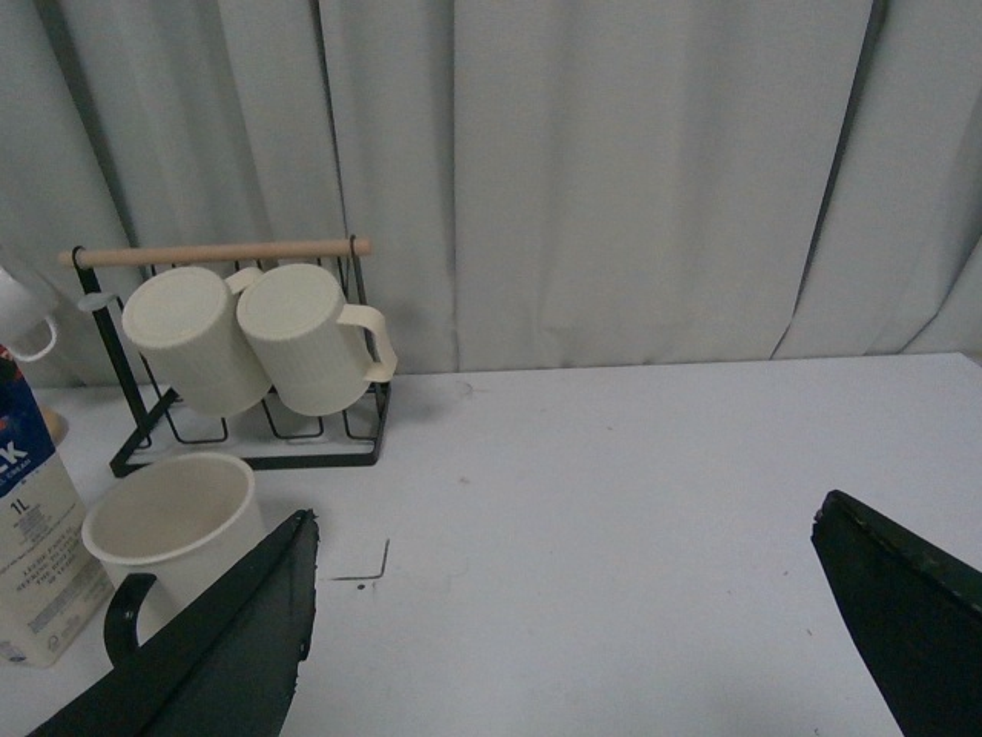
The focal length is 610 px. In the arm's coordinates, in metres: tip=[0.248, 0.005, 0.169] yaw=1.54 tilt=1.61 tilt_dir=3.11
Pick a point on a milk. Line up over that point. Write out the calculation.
Milk: at (52, 584)
Going straight down, the gripper lands: below the image
Gap right in the image: about -0.279 m
Gap up in the image: about 0.184 m
Image right, in the arm's axes = (cos(yaw), sin(yaw)) = (cos(1.54), sin(1.54)) = (0.031, 1.000)
Image up, in the arm's axes = (-sin(yaw), cos(yaw)) = (-1.000, 0.031)
Move = gap right * image right + gap up * image up = -0.279 * (0.031, 1.000) + 0.184 * (-1.000, 0.031) = (-0.193, -0.273) m
Target = tip + move = (0.248, 0.005) + (-0.193, -0.273) = (0.055, -0.268) m
Length of the move = sqrt((-0.193)^2 + (-0.273)^2) = 0.334 m
Lined up already (within 0.02 m)? 0.334 >= 0.02, so no
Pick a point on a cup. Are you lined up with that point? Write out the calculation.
Cup: at (178, 521)
Going straight down, the gripper lands: below the image
Gap right in the image: about -0.223 m
Gap up in the image: about 0.233 m
Image right, in the arm's axes = (cos(yaw), sin(yaw)) = (cos(1.54), sin(1.54)) = (0.031, 1.000)
Image up, in the arm's axes = (-sin(yaw), cos(yaw)) = (-1.000, 0.031)
Move = gap right * image right + gap up * image up = -0.223 * (0.031, 1.000) + 0.233 * (-1.000, 0.031) = (-0.240, -0.216) m
Target = tip + move = (0.248, 0.005) + (-0.240, -0.216) = (0.008, -0.211) m
Length of the move = sqrt((-0.240)^2 + (-0.216)^2) = 0.323 m
Lined up (within 0.02 m)? 0.323 >= 0.02, so no
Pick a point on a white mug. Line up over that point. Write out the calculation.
White mug: at (178, 318)
Going straight down, the gripper lands: below the image
Gap right in the image: about -0.230 m
Gap up in the image: about 0.312 m
Image right, in the arm's axes = (cos(yaw), sin(yaw)) = (cos(1.54), sin(1.54)) = (0.031, 1.000)
Image up, in the arm's axes = (-sin(yaw), cos(yaw)) = (-1.000, 0.031)
Move = gap right * image right + gap up * image up = -0.230 * (0.031, 1.000) + 0.312 * (-1.000, 0.031) = (-0.319, -0.220) m
Target = tip + move = (0.248, 0.005) + (-0.319, -0.220) = (-0.071, -0.215) m
Length of the move = sqrt((-0.319)^2 + (-0.220)^2) = 0.388 m
Lined up already (within 0.02 m)? 0.388 >= 0.02, so no
